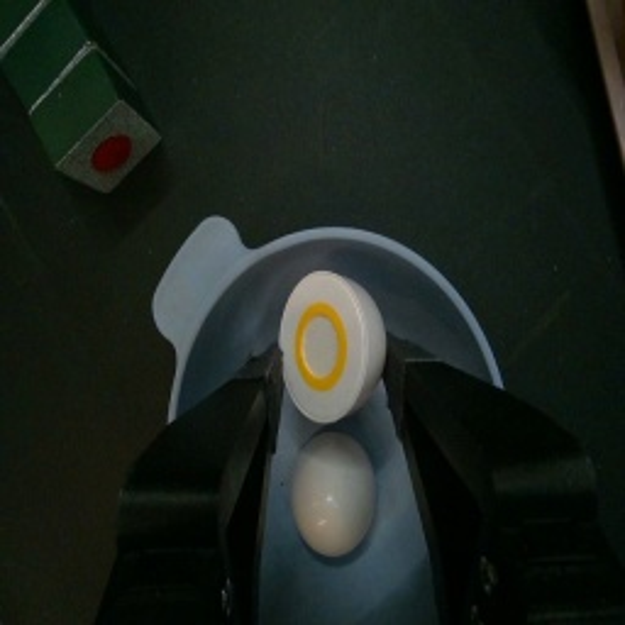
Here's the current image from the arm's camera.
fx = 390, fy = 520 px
Point (x=194, y=123) lies at roughly 0.192 m from the camera.
Point (x=50, y=565) lies at roughly 0.190 m from the camera.
Point (x=570, y=145) lies at roughly 0.172 m from the camera.
Point (x=592, y=340) lies at roughly 0.168 m from the camera.
